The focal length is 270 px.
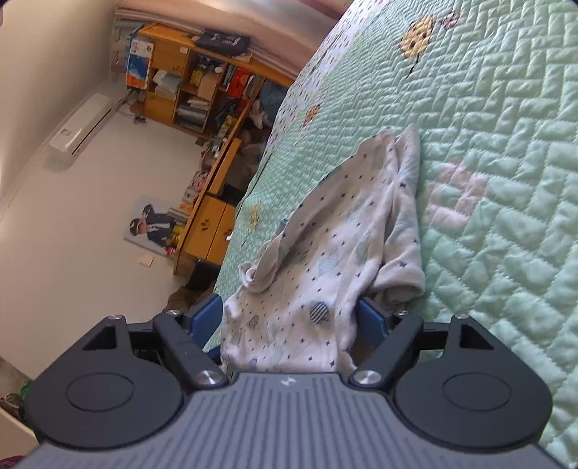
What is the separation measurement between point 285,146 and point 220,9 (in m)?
1.921

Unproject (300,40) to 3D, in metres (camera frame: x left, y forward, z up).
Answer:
(-0.086, 1.767, 1.568)

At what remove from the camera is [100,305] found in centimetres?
156.8

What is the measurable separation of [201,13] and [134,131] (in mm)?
1332

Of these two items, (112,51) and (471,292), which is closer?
(471,292)

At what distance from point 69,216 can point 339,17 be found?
2.692 metres

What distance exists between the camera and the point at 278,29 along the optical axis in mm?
1716

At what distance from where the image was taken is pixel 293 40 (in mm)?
1769

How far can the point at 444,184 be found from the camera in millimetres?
154

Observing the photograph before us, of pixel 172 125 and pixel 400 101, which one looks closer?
pixel 400 101

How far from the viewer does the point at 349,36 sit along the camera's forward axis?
2.212ft

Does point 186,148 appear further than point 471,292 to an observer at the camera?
Yes

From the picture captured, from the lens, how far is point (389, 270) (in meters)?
0.138

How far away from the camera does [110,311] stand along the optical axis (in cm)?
159.1

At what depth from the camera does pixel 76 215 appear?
1703 mm

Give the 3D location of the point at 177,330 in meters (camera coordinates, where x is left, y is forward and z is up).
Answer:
(0.036, 0.078, -0.031)

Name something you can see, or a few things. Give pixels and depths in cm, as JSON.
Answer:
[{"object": "cluttered wooden shelf", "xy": [195, 83], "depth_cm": 211.9}, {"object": "bedspread", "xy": [506, 144], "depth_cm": 11.1}]

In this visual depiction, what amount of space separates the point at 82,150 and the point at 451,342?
2846 mm
